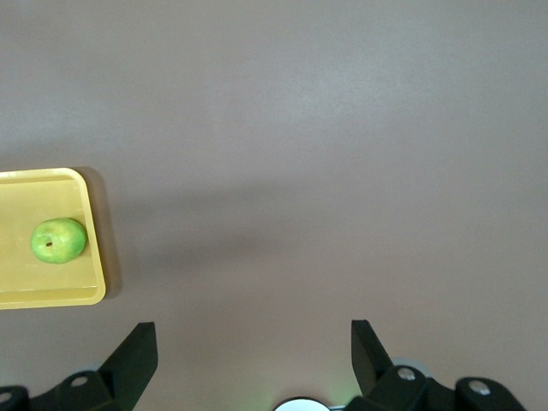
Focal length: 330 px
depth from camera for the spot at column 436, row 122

roughly 56.5 cm

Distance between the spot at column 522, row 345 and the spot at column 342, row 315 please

roughly 36.1 cm

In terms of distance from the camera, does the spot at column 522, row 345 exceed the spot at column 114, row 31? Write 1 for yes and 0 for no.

1

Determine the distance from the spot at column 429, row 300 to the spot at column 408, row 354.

roughly 12.4 cm

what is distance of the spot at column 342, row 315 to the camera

roughly 65.0 cm

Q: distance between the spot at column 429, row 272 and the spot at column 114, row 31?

roughly 70.7 cm

